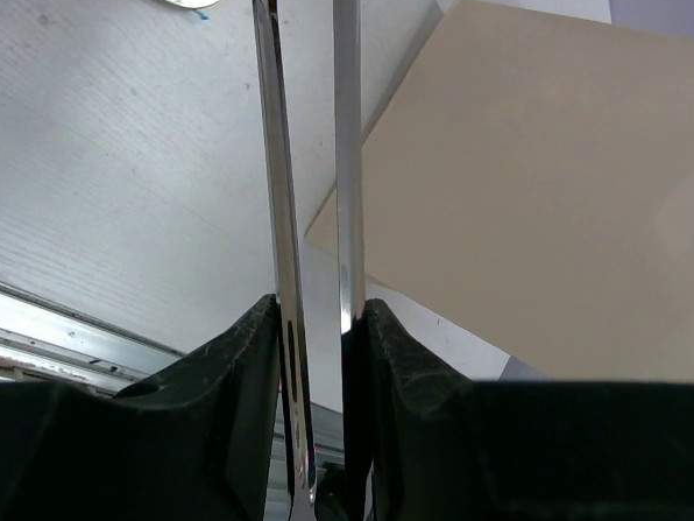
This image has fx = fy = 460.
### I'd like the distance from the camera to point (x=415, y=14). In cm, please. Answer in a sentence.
It's 41.3 cm away.

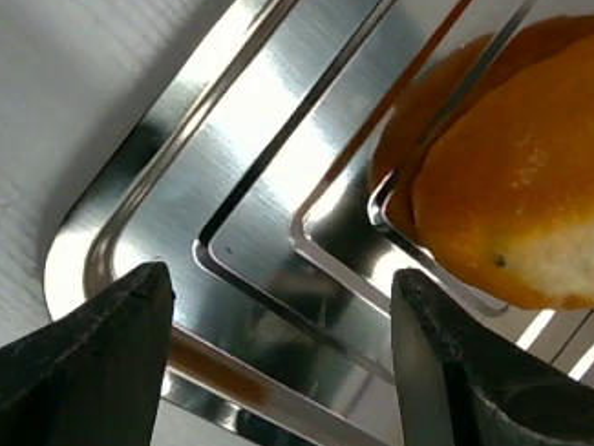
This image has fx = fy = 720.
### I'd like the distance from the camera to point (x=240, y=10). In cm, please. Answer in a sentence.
It's 20.4 cm away.

